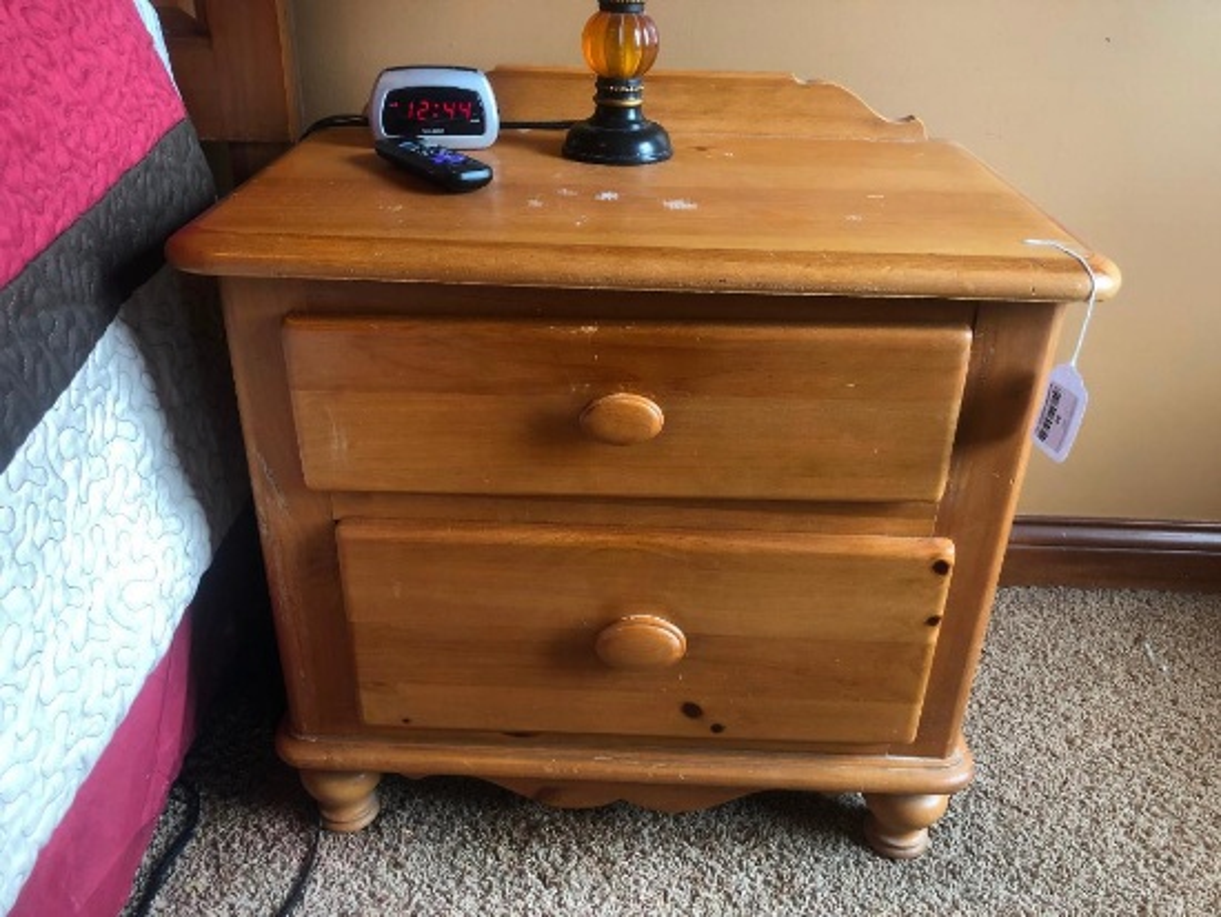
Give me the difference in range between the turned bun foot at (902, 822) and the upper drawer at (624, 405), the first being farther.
Depth difference is 195 millimetres.
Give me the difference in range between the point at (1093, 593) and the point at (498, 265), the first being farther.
Depth difference is 587 millimetres.
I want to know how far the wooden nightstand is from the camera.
About 1008 millimetres.
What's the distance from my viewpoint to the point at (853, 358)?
Looks like 974 millimetres.
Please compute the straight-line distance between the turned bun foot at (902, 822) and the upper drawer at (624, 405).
They're about 420 millimetres apart.
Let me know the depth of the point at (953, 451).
Close to 1022 millimetres.
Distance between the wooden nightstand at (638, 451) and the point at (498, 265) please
Estimated: 156 millimetres.
